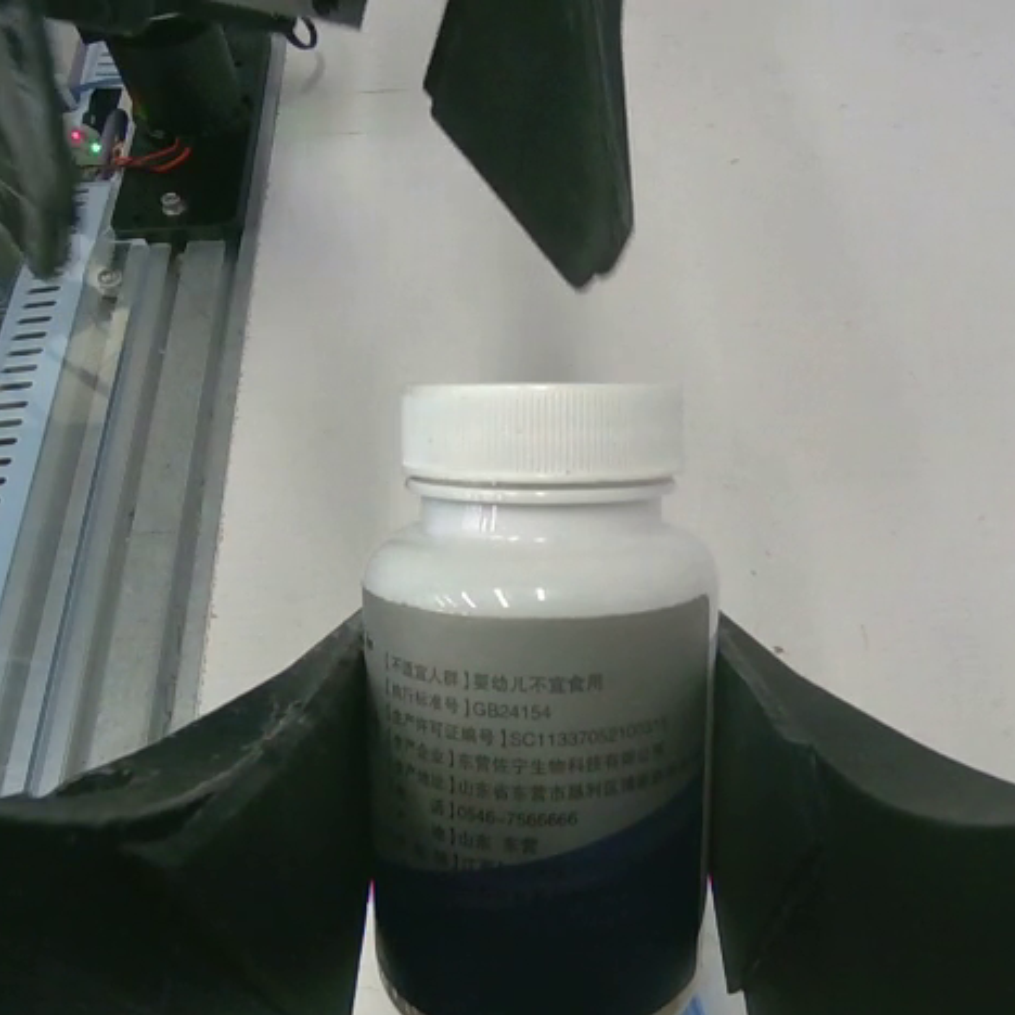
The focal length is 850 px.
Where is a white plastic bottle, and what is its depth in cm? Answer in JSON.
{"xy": [541, 617], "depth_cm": 9.8}
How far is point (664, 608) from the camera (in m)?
0.103
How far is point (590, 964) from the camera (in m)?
0.103
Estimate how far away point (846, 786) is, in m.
0.075
